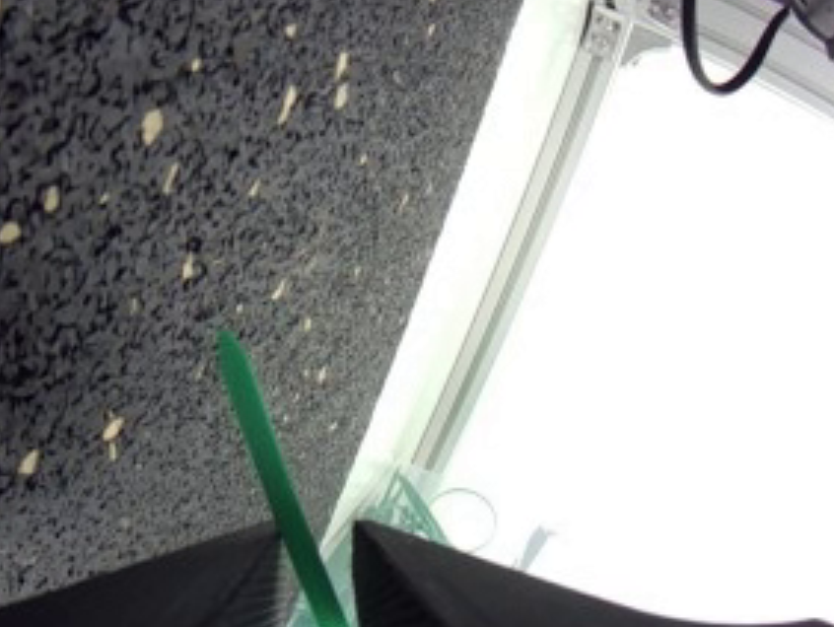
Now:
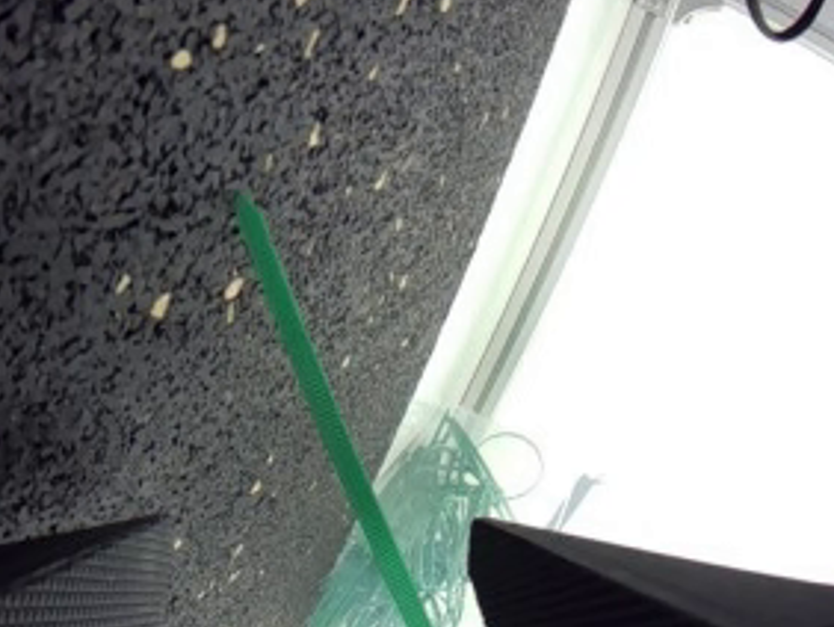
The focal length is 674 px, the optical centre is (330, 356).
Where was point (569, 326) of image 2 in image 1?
[521, 376]
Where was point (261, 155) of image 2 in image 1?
[123, 301]
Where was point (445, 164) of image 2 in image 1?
[358, 255]
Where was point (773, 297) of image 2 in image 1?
[728, 338]
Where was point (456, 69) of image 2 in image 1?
[362, 161]
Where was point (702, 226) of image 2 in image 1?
[654, 270]
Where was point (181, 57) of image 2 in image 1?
[9, 228]
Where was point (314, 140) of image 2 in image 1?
[189, 271]
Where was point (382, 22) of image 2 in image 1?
[260, 135]
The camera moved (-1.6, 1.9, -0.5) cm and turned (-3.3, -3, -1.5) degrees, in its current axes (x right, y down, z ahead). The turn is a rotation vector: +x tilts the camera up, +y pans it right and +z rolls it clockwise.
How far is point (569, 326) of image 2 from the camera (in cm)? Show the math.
In image 1: (521, 376)
Lens distortion: too large to triangulate
Depth by eye ≈ 70.1 cm
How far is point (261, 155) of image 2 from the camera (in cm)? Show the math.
In image 1: (123, 301)
Lens distortion: small
With the camera's turn undone = (123, 301) rotated by (3.3, 3, 1.5) degrees = (162, 258)
Parallax in y = 258 - 155 = 103 px
Pixels from centre = 258 - 356 = -98 px
Depth = (focal length * move down - pixels from centre * move ahead) / parallax = (674 * 1.9 - (-98) * (-0.5)) / 103 = (1280.6 - 49) / 103 = 1231.6 / 103 = 12.0 cm
